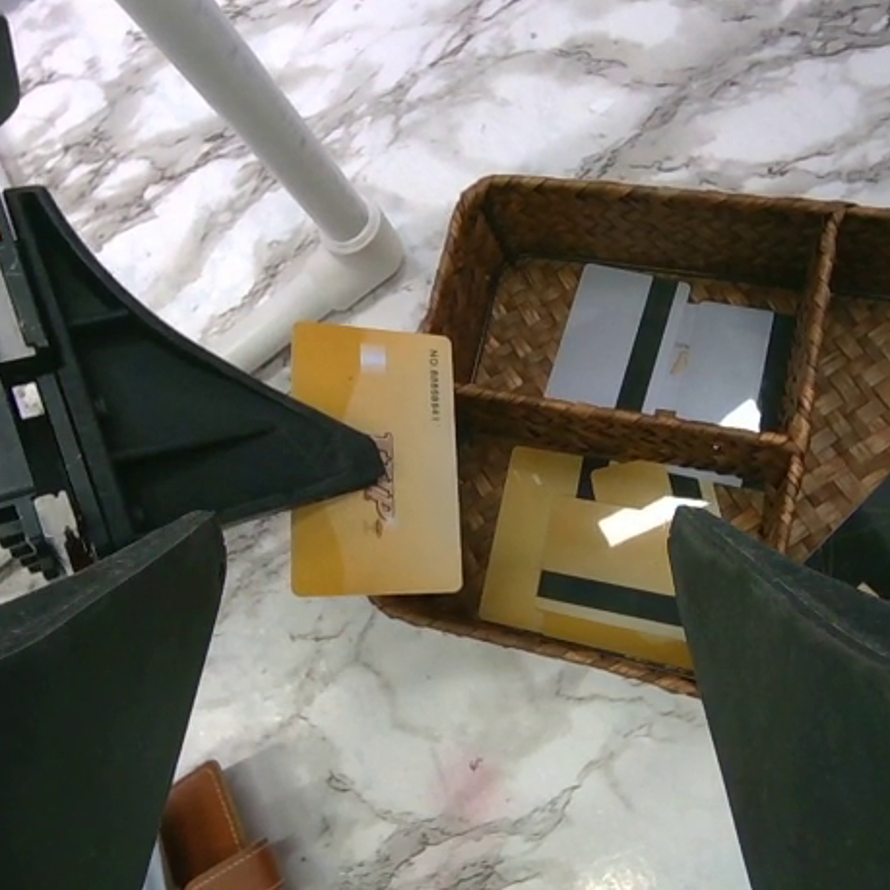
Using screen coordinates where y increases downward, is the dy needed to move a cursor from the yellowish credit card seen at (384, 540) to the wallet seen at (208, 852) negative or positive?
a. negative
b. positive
b
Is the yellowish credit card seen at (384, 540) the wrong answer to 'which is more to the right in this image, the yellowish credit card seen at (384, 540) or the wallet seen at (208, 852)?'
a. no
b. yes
a
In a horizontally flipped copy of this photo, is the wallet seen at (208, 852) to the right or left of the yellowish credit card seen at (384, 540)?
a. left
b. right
b
